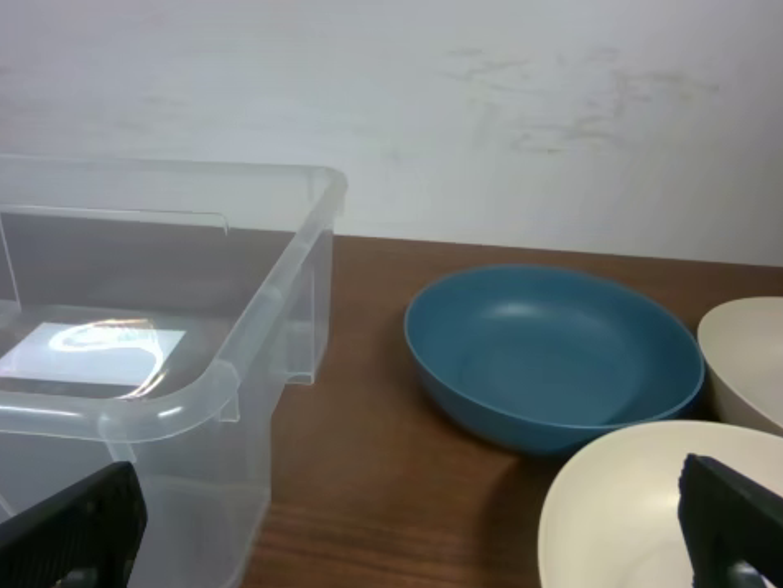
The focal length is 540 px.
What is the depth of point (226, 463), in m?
0.216
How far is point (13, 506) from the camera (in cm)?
20.6
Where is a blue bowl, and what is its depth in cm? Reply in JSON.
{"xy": [558, 361], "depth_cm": 41.6}
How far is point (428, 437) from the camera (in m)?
0.346
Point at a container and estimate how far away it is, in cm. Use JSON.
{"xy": [104, 287], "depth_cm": 45.5}
